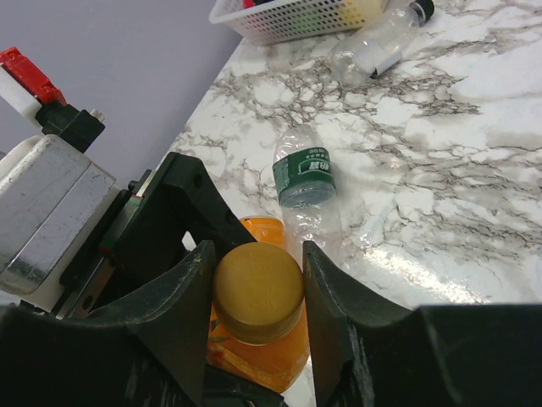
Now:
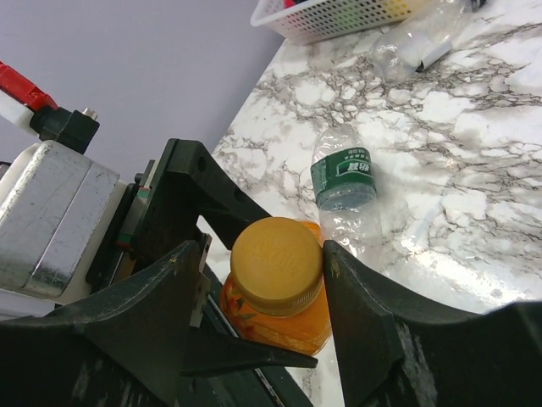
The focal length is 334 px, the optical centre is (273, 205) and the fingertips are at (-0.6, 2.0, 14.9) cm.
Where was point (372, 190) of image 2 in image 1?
[332, 188]
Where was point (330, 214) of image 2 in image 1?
[293, 211]
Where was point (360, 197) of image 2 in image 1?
[321, 195]
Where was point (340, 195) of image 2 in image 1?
[303, 192]
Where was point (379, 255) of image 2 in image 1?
[339, 249]
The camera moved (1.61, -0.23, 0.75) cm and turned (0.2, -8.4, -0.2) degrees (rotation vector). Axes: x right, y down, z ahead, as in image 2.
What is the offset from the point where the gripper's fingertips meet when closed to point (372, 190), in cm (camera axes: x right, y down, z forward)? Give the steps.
Match in image 1: (332, 188)
Lens distortion: small
Corrected for the turn = (332, 188) rotated by (-0.2, 8.4, 0.2) degrees = (384, 189)
Shift in x = 384 − 372 = 12 px
Pixels from centre = 384 − 273 = 111 px
Depth = (focal length × move right − pixels from centre × move ahead) ÷ shift = (334 × 1.61 − 111 × 0.75) ÷ 12 = (537.74 − 83.25) ÷ 12 = 454.49 ÷ 12 = 37.9 cm
Right of the camera = (x − centre x) × depth ÷ focal length = (372 − 273) × 37.9 ÷ 334 = 11.2 cm
Down from the camera = (y − centre y) × depth ÷ focal length = (190 − 205) × 37.9 ÷ 334 = -1.7 cm
Offset = (right, down, depth) − fingertips = (11.2, -1.7, 37.9) − (-0.6, 2.0, 14.9) = (11.8, -3.7, 23.0) cm
Between the fingers? no
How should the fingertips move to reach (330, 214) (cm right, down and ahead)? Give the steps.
Match in image 1: (293, 211)
Lens distortion: small
Corrected for the turn = (293, 211) rotated by (-0.2, 8.4, 0.2) degrees = (343, 212)
Shift in x = 343 − 330 = 13 px
Pixels from centre = 343 − 273 = 70 px
Depth = (focal length × move right − pixels from centre × move ahead) ÷ shift = (334 × 1.61 − 70 × 0.75) ÷ 13 = (537.74 − 52.5) ÷ 13 = 485.24 ÷ 13 = 37.3 cm
Right of the camera = (x − centre x) × depth ÷ focal length = (330 − 273) × 37.3 ÷ 334 = 6.4 cm
Down from the camera = (y − centre y) × depth ÷ focal length = (214 − 205) × 37.3 ÷ 334 = 1.0 cm
Offset = (right, down, depth) − fingertips = (6.4, 1.0, 37.3) − (-0.6, 2.0, 14.9) = (7.0, -1.0, 22.4) cm
Between the fingers? no
